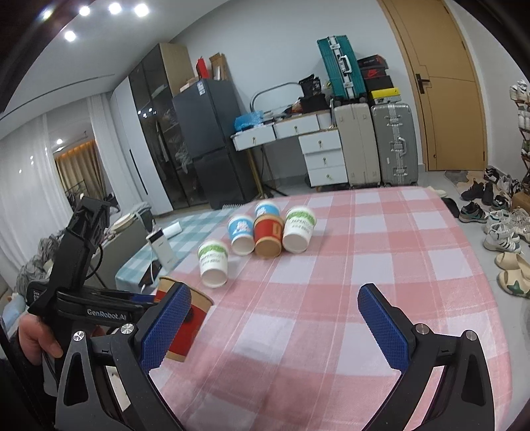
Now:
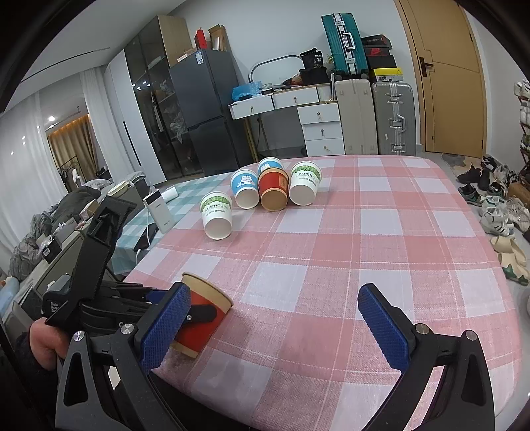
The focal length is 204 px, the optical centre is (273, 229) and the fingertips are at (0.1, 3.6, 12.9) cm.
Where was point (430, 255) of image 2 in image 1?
[421, 303]
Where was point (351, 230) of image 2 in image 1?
[342, 280]
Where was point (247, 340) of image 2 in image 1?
[235, 387]
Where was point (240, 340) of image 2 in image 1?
[229, 386]
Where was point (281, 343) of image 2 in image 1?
[265, 392]
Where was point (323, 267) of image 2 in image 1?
[311, 320]
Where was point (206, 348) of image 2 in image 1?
[200, 392]
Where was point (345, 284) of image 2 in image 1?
[330, 338]
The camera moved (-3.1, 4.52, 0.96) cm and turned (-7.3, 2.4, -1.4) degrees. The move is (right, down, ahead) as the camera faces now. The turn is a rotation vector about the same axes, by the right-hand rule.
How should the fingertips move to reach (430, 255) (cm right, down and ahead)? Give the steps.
In image 1: (421, 303)
Lens distortion: too large to triangulate
Depth ≈ 23.4 cm
Right of the camera ≈ 23.3 cm
Down from the camera ≈ 3.9 cm
Offset = (right, down, depth) − fingertips = (23.3, 3.9, 23.4) − (0.1, 3.6, 12.9) = (23.2, 0.3, 10.5) cm
Between the fingers? no
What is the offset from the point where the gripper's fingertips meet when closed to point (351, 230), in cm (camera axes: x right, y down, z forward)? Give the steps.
In image 1: (342, 280)
Lens distortion: too large to triangulate
Depth ≈ 32.7 cm
Right of the camera ≈ 13.1 cm
Down from the camera ≈ 0.2 cm
Offset = (right, down, depth) − fingertips = (13.1, 0.2, 32.7) − (0.1, 3.6, 12.9) = (13.0, -3.4, 19.8) cm
Between the fingers? no
